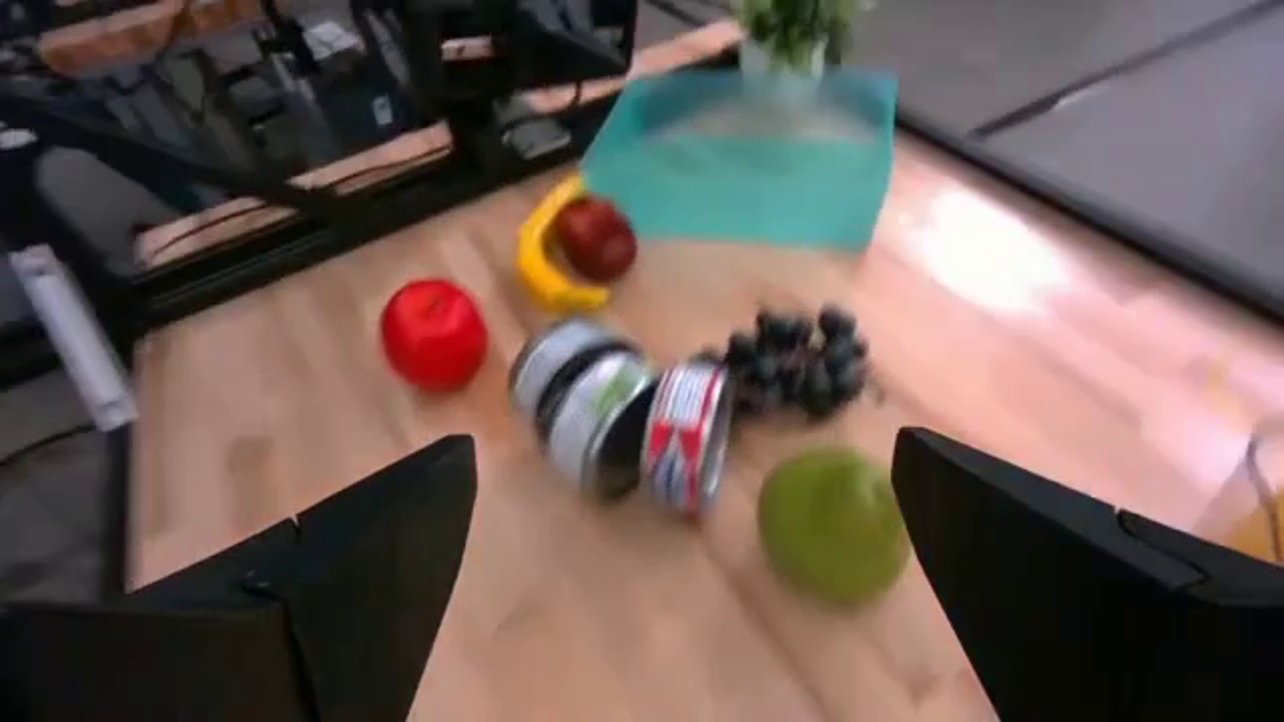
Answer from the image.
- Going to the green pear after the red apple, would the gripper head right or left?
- Right
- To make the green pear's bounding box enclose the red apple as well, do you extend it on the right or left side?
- Left
